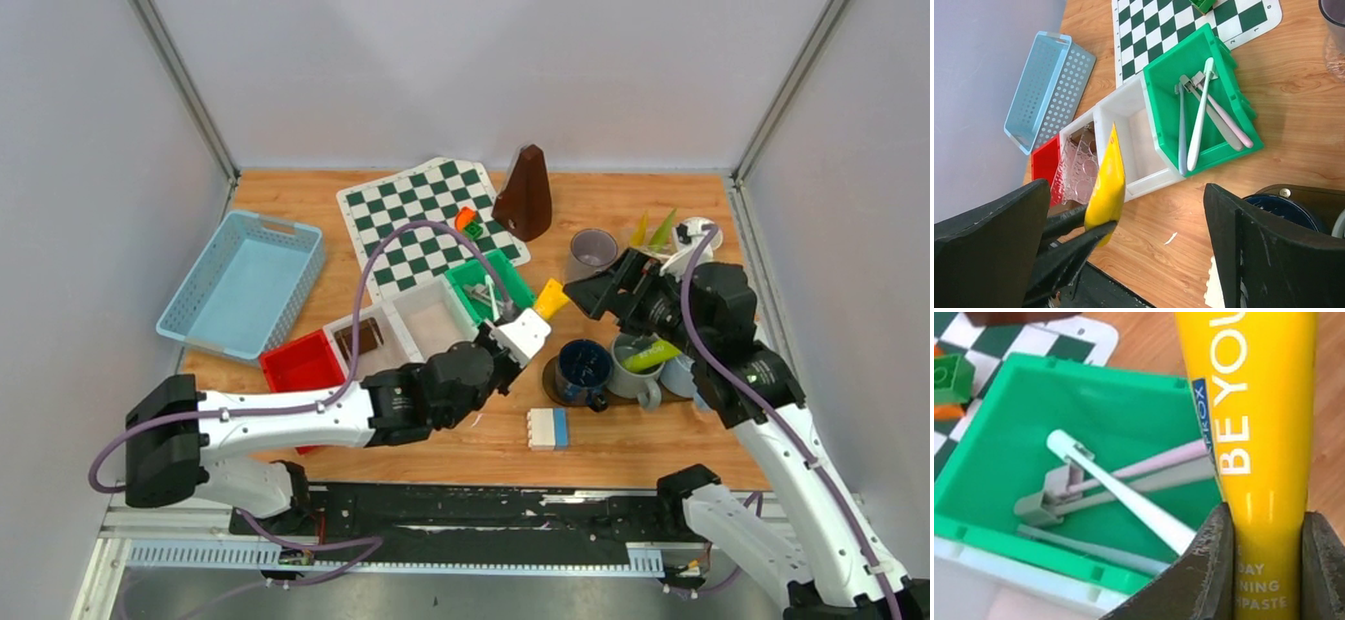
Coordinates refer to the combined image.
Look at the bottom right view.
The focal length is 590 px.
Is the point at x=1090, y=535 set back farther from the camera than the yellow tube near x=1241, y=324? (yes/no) yes
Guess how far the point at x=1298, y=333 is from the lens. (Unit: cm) 12.3 centimeters
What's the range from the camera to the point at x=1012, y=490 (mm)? 409 millimeters
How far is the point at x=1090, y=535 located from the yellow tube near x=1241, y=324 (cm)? 29.0 centimeters
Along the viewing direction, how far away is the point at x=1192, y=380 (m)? 0.132 meters
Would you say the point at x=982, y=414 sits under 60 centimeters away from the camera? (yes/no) yes
